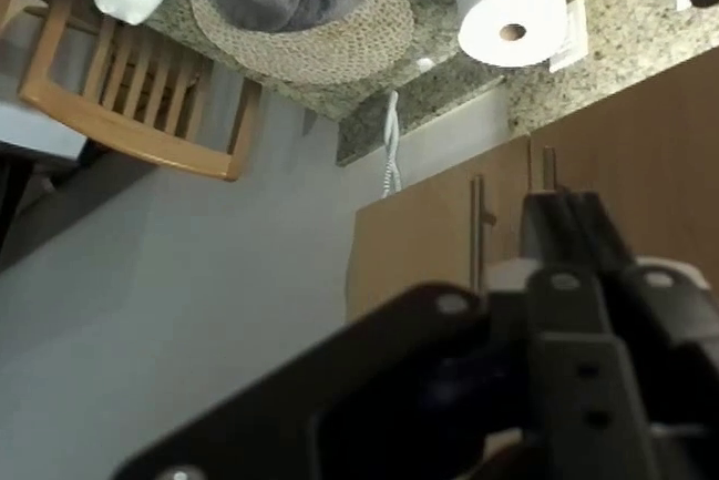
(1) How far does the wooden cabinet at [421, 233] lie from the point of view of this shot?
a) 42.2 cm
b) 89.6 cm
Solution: b)
